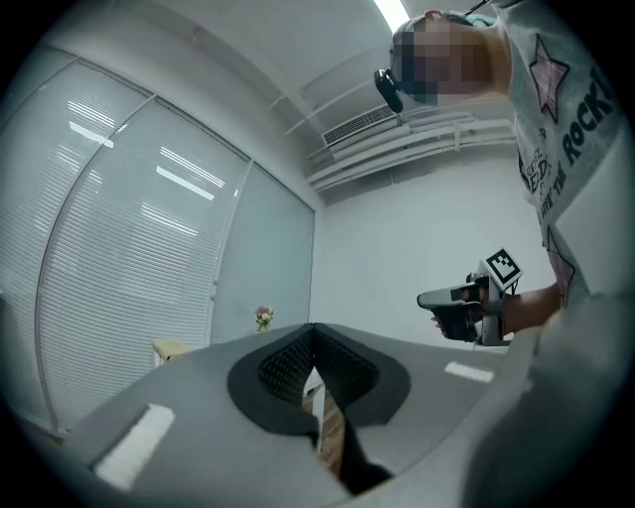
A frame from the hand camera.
Question: Checking: how far is the point at 245,120 from my camera right now? Use feet.
Answer: I'd estimate 4.0 ft.

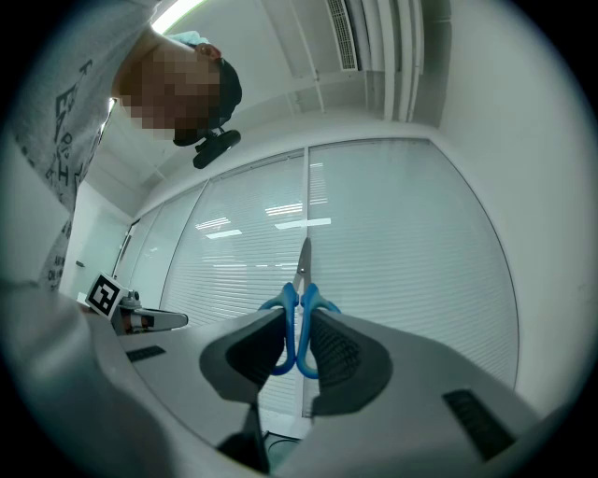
Question: Checking: how far is the point at 353,257 from my camera right now? Use feet.
Answer: I'd estimate 1.9 ft.

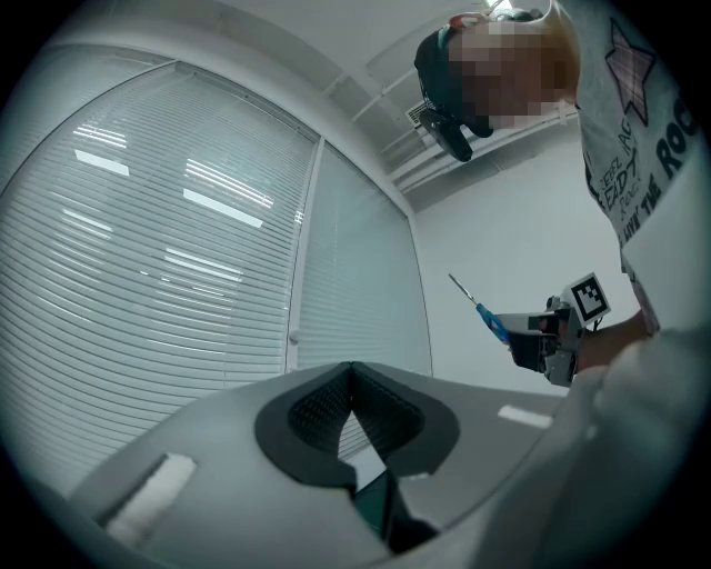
Question: Checking: how far is the point at 254,206 from my camera right now? Use feet.
Answer: I'd estimate 1.6 ft.

